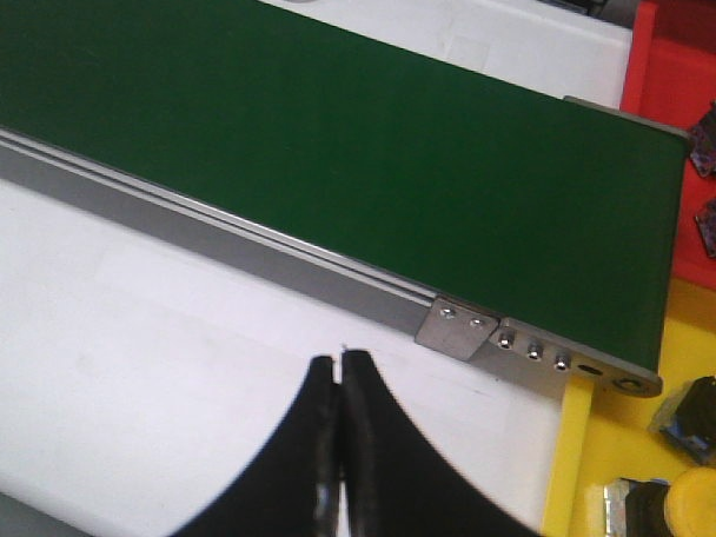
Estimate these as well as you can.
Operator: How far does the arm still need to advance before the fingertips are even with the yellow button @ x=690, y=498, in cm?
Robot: 9.4 cm
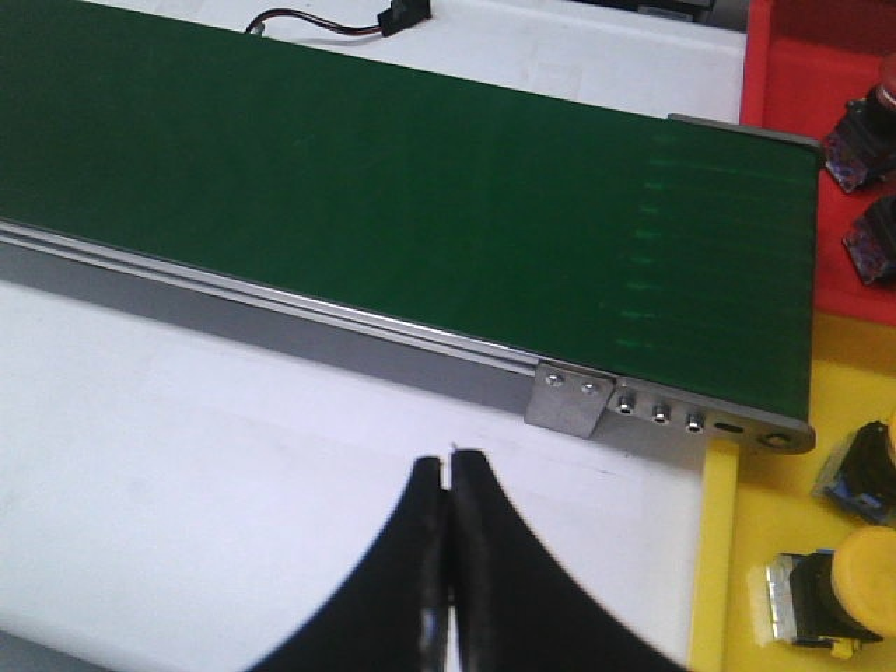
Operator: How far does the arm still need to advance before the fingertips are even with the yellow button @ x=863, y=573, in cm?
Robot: 10.0 cm
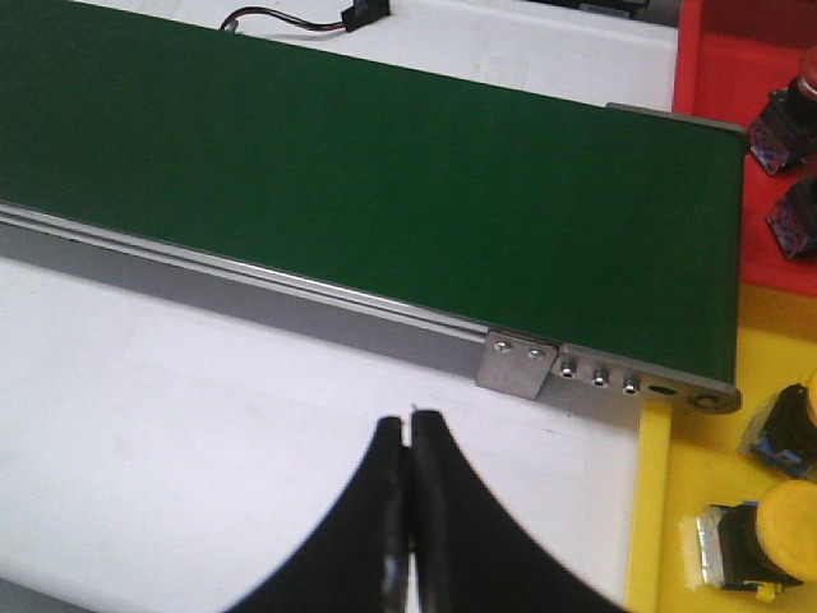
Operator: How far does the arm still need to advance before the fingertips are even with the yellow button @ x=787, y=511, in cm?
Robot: 10.2 cm
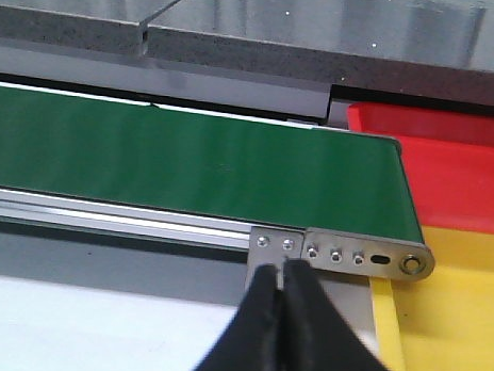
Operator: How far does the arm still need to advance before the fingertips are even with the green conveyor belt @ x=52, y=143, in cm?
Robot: 26.4 cm
